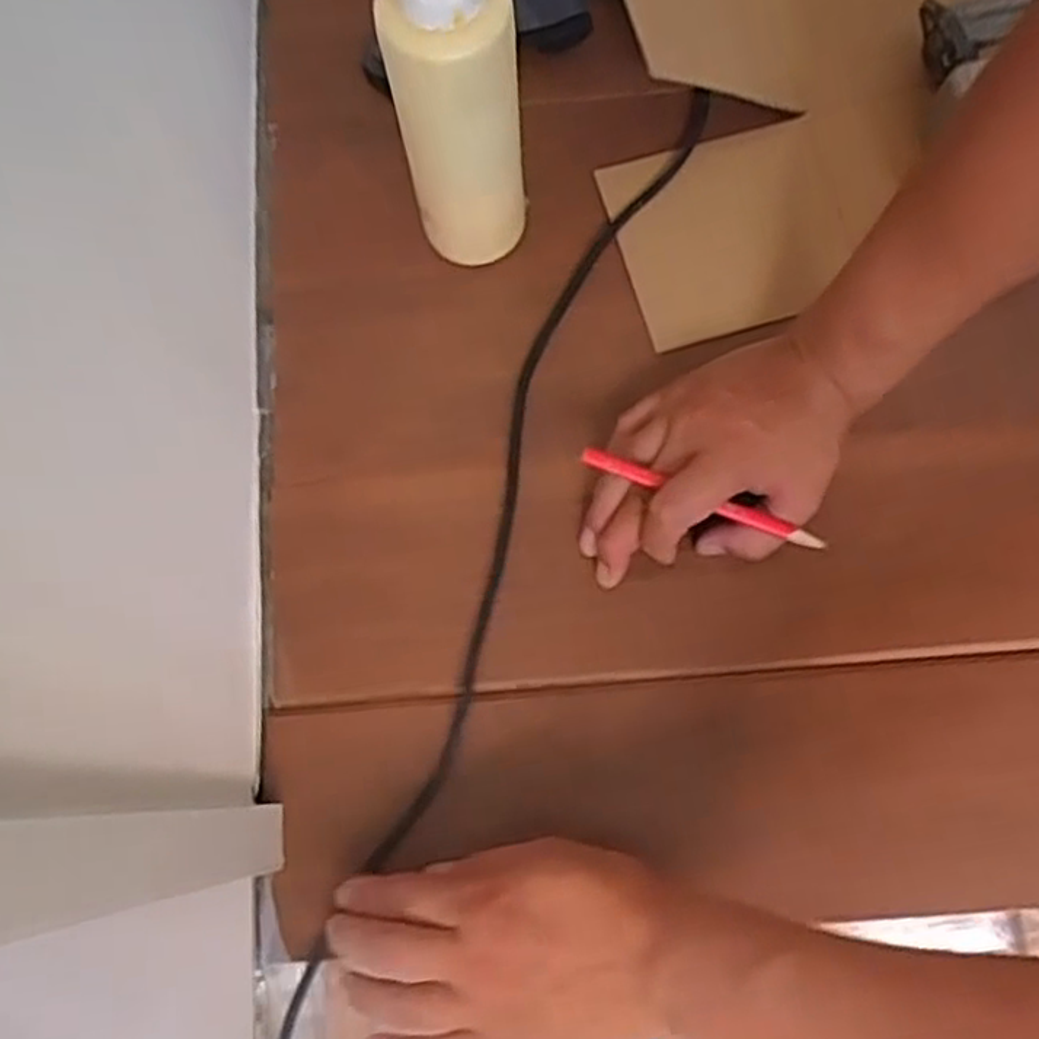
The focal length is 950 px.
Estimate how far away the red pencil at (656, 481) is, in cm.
49.9
